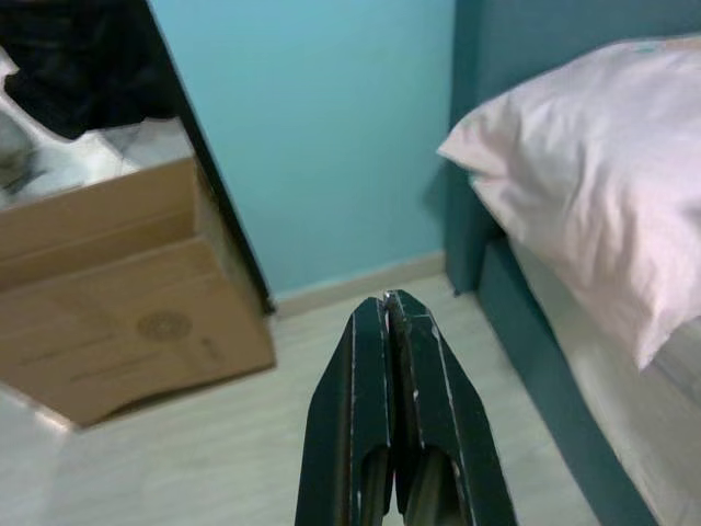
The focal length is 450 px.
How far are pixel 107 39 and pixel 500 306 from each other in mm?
893

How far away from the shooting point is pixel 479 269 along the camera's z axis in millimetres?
915

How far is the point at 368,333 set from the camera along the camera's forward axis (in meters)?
0.084

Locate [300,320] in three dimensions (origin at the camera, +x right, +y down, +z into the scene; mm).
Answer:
(-118, 132, 1003)

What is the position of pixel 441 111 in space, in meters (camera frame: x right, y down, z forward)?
(0.148, -0.252, 0.758)

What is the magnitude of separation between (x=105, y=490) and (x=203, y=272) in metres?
0.480

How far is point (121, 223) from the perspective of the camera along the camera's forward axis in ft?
2.688

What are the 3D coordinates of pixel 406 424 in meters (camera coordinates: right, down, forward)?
(0.008, 0.025, 0.069)

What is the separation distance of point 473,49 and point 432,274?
531mm

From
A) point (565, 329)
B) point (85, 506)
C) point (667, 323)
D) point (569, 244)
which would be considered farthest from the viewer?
point (85, 506)

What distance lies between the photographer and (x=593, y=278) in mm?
486

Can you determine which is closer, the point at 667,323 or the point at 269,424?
the point at 667,323

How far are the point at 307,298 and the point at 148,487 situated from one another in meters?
0.462

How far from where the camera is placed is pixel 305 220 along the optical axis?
2.791 ft

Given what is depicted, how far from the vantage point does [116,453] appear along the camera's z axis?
33.88 inches

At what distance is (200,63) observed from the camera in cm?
61.5

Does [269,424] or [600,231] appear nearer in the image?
[600,231]

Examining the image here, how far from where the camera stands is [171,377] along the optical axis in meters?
0.845

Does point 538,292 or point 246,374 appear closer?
point 538,292

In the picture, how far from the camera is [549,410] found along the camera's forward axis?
779 millimetres

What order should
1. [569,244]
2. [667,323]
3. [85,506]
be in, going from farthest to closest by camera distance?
[85,506] > [569,244] > [667,323]

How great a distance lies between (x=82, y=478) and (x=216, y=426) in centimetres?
25.6

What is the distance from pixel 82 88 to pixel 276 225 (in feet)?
1.594
